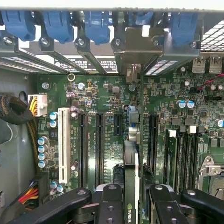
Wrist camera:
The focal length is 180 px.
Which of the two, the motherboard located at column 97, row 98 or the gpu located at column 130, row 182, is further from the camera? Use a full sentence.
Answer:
Given the motherboard located at column 97, row 98 and the gpu located at column 130, row 182, the farther one from the lens is the motherboard.
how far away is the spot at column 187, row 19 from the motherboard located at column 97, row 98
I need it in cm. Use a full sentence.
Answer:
The real-world distance between the motherboard located at column 97, row 98 and the spot at column 187, row 19 is approximately 14.3 cm.
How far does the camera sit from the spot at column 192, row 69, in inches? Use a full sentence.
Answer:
The z-distance from the camera to the spot at column 192, row 69 is 7.5 in.
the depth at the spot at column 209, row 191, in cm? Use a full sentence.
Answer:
The spot at column 209, row 191 sits 21.2 cm from the camera.
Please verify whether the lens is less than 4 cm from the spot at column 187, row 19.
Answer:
nope
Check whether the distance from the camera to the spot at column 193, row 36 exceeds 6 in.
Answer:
nope
